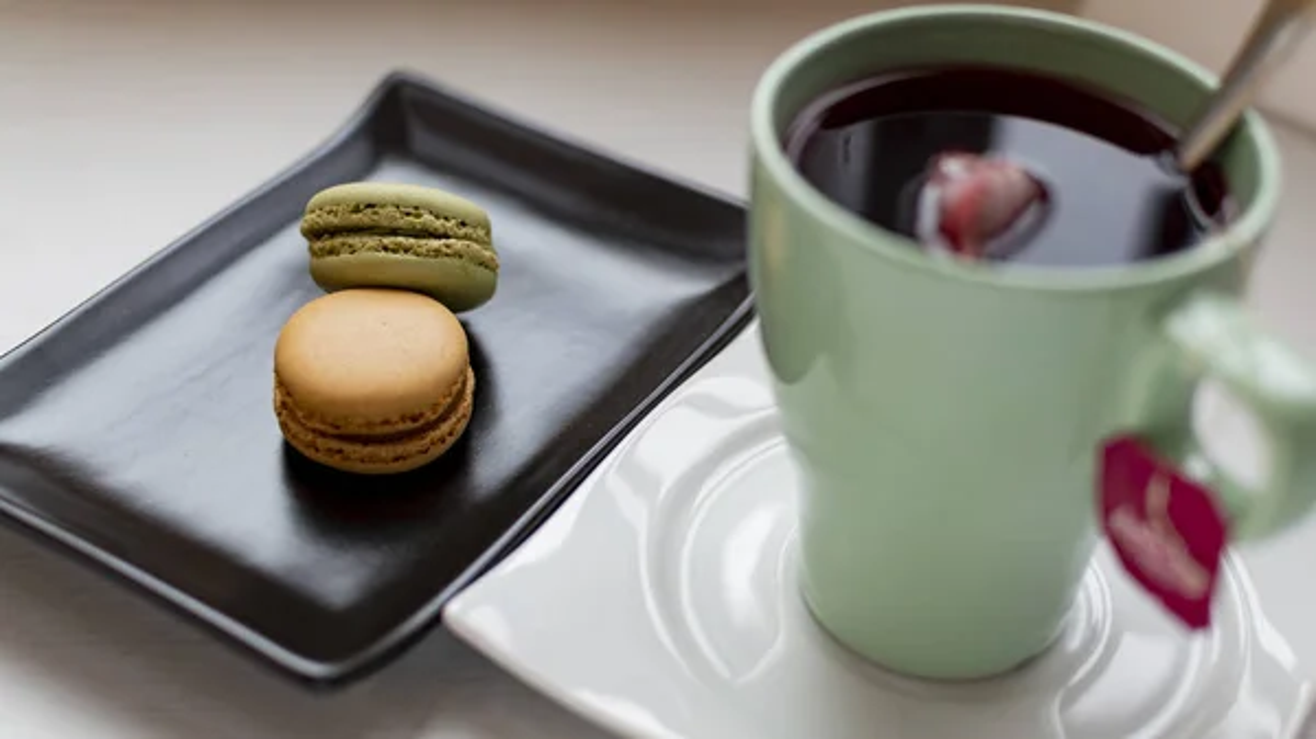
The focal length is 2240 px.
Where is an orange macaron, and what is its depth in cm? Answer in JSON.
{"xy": [373, 380], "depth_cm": 45.6}
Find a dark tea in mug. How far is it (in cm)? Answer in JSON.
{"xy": [1007, 167], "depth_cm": 37.6}
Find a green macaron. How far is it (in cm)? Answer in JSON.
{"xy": [402, 242], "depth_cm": 48.5}
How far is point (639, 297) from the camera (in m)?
0.512
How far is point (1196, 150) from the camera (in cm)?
38.2
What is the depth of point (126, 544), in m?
0.442
